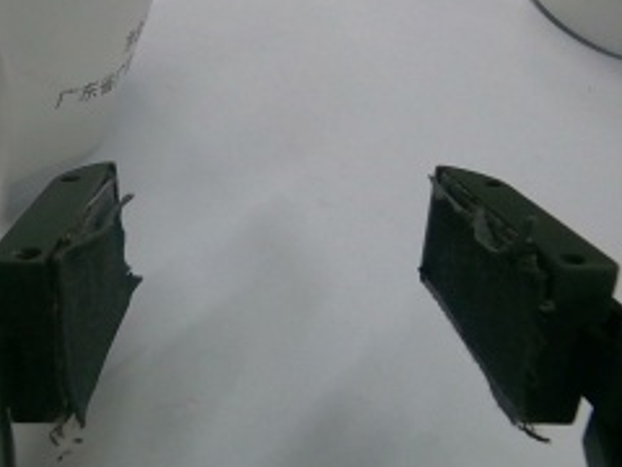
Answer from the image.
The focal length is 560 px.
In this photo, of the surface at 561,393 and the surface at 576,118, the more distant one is the surface at 576,118.
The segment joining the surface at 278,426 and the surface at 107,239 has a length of 57 millimetres.
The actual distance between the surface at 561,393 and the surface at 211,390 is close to 66 millimetres.
